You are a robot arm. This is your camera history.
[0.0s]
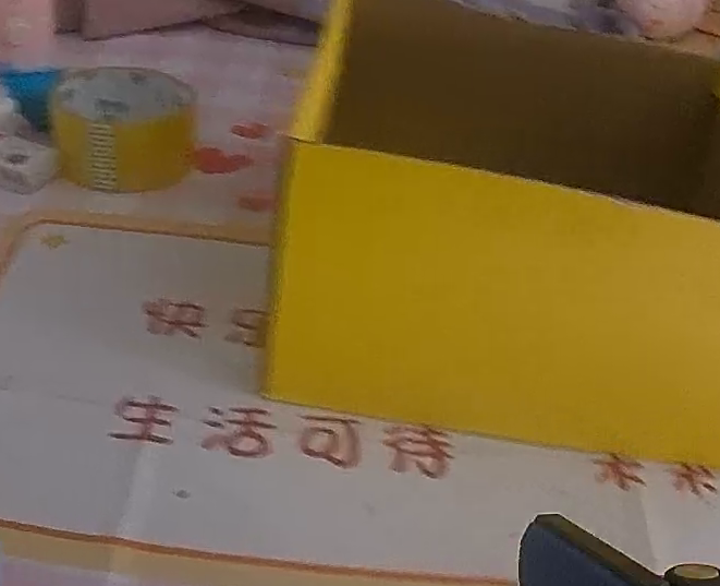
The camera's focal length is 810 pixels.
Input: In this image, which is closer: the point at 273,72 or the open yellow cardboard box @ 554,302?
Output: The open yellow cardboard box @ 554,302.
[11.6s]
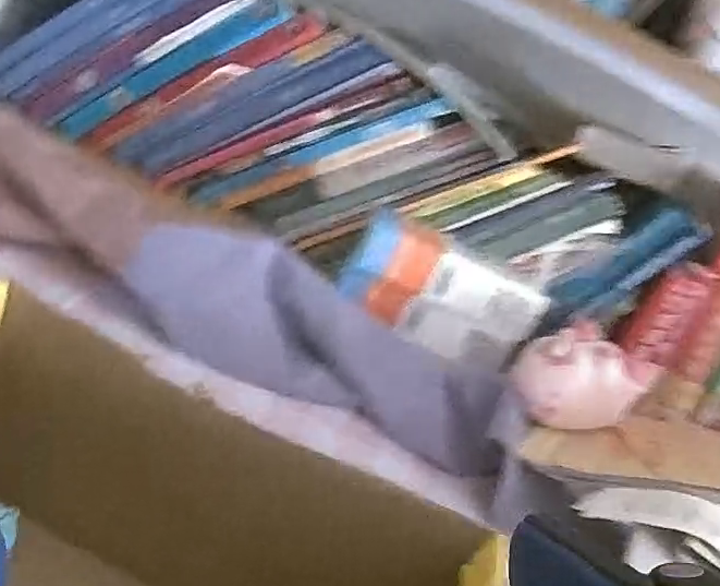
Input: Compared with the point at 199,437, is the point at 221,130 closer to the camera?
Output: No.
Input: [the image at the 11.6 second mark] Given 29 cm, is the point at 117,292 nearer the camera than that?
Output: No.
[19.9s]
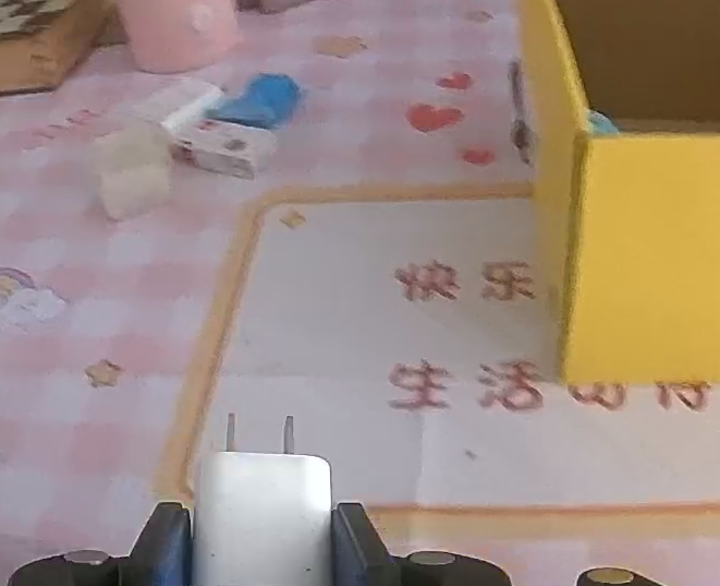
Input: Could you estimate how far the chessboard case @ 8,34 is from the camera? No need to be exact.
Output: Roughly 57 cm.
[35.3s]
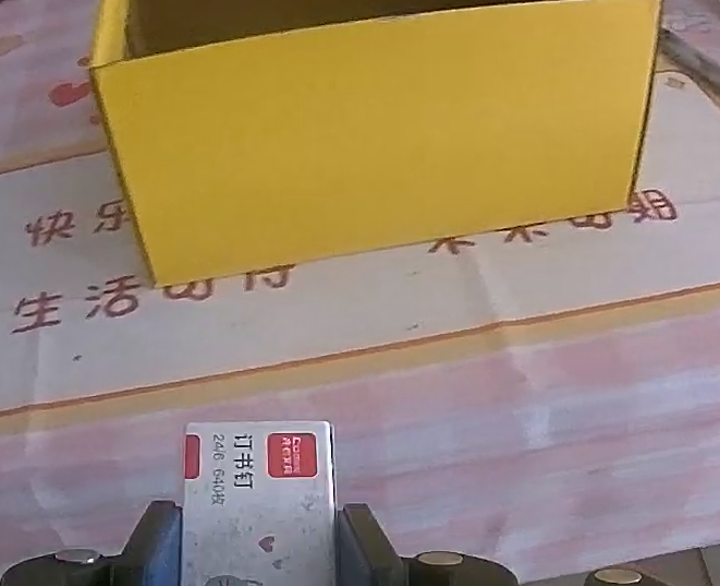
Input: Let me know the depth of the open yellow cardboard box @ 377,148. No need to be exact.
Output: Roughly 34 cm.
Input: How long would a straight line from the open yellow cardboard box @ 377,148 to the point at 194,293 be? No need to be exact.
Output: Roughly 11 cm.
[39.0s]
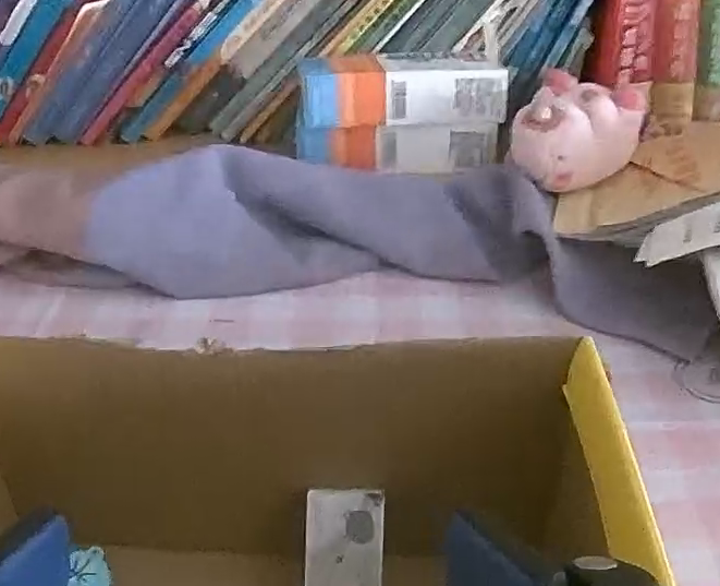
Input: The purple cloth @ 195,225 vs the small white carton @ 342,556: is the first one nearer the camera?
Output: No.
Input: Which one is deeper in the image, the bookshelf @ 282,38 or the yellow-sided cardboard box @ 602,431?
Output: The bookshelf.
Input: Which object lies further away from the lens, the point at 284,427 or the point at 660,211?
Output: The point at 660,211.
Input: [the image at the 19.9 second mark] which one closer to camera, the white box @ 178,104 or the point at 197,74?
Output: The white box @ 178,104.
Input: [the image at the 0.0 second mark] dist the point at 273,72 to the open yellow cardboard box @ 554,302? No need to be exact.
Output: Roughly 38 cm.
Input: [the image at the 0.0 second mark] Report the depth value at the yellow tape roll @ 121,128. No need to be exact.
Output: Roughly 41 cm.
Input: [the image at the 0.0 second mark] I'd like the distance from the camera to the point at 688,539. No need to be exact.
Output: Roughly 30 cm.
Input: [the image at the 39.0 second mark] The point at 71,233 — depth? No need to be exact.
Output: Roughly 50 cm.
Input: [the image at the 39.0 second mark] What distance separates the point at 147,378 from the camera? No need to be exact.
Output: Roughly 29 cm.
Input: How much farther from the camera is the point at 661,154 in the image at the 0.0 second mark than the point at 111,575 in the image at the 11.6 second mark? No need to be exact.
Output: 11 cm.
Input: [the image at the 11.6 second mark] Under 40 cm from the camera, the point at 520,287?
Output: No.
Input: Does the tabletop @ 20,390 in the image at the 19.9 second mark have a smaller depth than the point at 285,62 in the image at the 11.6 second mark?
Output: Yes.
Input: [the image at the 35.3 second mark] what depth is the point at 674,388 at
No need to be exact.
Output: Roughly 32 cm.
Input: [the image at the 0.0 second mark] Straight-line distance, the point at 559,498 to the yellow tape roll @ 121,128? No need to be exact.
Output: Roughly 29 cm.
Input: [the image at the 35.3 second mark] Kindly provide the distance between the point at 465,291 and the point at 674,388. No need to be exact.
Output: Roughly 10 cm.
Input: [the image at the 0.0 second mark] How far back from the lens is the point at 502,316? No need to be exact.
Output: Roughly 29 cm.
